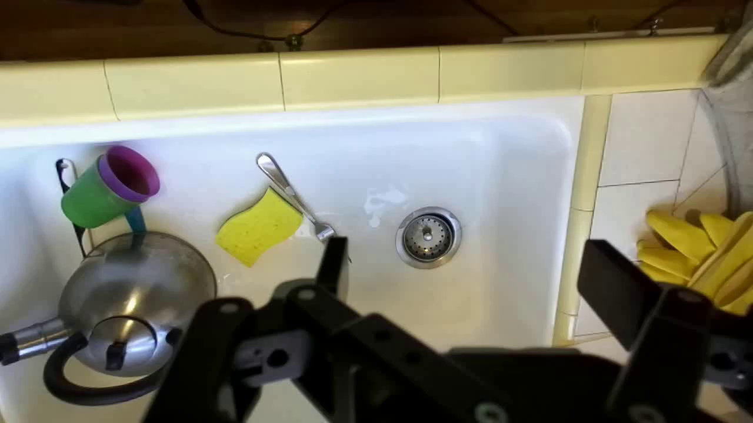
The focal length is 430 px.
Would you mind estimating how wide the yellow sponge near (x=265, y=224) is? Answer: About 66 mm.
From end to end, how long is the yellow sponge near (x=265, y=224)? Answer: About 117 mm.
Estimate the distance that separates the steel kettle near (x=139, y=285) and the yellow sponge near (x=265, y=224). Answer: About 181 mm.
